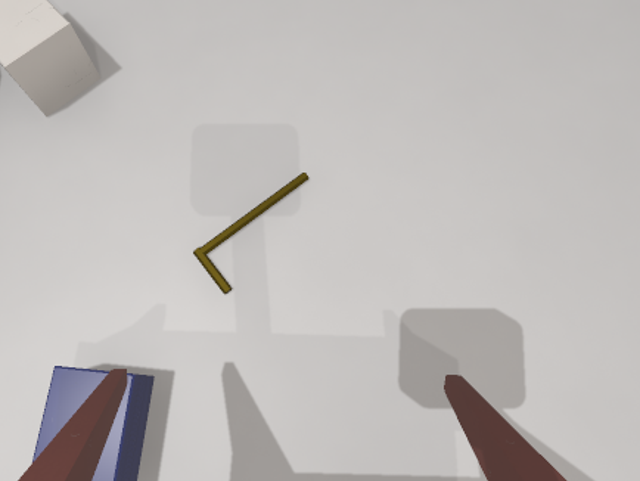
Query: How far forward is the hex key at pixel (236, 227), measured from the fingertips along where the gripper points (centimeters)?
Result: 11.6
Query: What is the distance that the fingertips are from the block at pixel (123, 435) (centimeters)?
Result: 8.8
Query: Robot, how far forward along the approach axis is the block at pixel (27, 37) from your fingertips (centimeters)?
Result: 13.8
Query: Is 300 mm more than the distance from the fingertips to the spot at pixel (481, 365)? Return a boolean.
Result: True
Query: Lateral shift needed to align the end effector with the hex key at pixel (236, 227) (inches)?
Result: left 0.9
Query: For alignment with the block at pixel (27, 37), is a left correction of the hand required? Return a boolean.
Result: True
